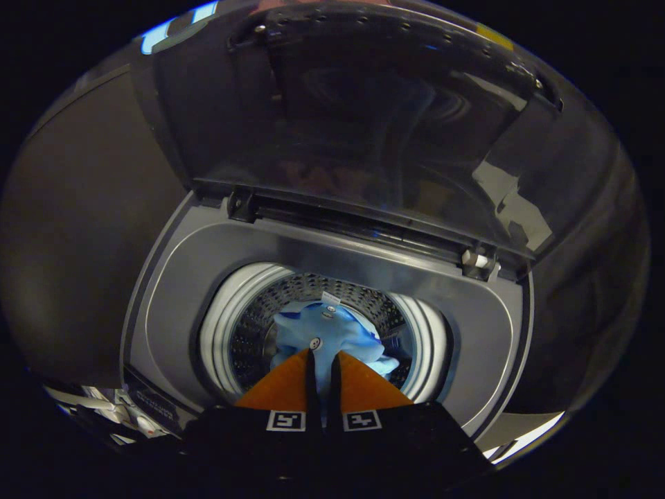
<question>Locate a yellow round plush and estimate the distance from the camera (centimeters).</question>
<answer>There isn't a yellow round plush in this view.</answer>
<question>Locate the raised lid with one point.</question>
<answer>(361, 118)</answer>
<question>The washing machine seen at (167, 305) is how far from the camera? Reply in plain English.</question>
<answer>The washing machine seen at (167, 305) sits about 18.6cm away.</answer>
